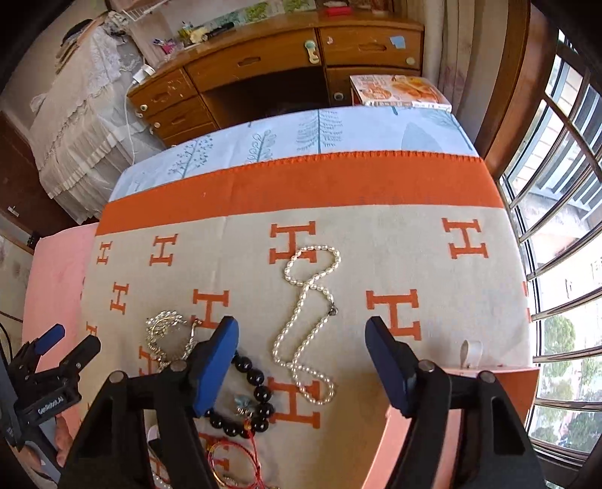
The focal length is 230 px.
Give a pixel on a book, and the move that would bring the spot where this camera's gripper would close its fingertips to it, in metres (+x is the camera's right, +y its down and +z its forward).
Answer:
(399, 90), offset (0.250, -0.470, 0.306)

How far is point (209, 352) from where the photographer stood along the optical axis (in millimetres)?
86

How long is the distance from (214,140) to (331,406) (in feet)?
1.29

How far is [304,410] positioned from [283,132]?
333 mm

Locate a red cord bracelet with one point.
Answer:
[233,459]

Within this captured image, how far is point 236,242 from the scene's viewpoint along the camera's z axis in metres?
0.24

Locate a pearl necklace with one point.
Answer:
(307, 320)

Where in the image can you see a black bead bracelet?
(248, 399)

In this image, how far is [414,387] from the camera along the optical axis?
0.07 metres

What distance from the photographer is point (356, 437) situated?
0.15 m

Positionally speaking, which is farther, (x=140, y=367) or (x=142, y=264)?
(x=142, y=264)

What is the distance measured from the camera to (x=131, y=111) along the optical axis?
0.69m

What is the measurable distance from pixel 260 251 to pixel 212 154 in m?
0.20

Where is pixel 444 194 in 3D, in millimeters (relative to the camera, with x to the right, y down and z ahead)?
(153, -69, 206)

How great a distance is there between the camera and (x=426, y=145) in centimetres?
23.5

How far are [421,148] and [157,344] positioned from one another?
394mm

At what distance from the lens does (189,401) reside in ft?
0.20

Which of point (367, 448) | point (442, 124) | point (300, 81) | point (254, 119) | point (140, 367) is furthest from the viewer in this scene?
point (254, 119)

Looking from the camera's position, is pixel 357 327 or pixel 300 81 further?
pixel 300 81

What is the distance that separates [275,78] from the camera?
0.68m

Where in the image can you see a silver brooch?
(166,331)

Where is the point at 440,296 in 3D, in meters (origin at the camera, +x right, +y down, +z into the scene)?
(0.122, 0.033, 0.174)
